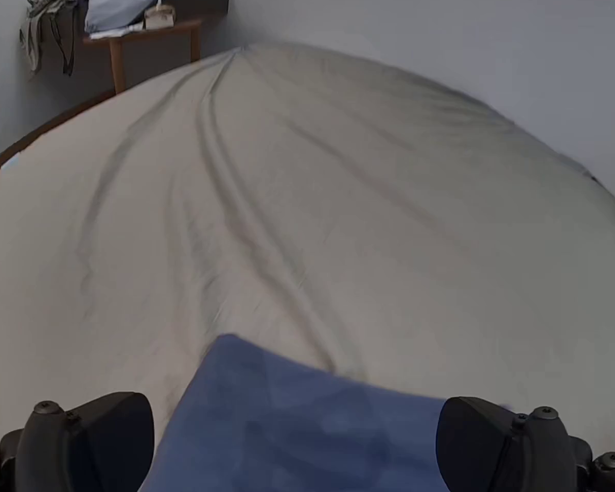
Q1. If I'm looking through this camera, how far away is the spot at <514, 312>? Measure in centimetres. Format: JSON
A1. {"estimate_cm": 29.2}

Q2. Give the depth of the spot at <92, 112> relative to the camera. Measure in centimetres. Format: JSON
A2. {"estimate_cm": 46.2}

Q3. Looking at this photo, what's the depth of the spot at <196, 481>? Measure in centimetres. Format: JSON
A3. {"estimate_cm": 14.0}

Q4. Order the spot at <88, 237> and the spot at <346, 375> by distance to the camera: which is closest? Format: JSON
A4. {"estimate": "spot at <346, 375>"}

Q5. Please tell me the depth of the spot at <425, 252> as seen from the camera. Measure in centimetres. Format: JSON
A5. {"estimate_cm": 32.7}

